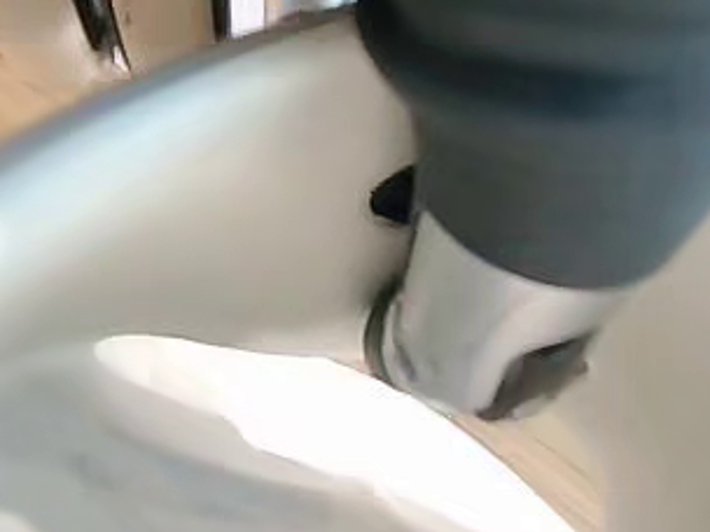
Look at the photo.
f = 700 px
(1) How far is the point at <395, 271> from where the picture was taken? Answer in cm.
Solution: Maybe 9.9 centimeters.
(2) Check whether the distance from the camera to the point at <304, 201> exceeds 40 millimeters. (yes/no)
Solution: yes
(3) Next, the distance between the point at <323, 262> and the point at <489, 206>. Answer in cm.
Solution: Around 3.0 centimeters.
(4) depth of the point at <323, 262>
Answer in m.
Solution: Roughly 0.095 meters.
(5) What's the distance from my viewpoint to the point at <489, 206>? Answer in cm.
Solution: About 7.1 centimeters.
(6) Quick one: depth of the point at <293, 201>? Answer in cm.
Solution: Estimated at 8.4 centimeters.
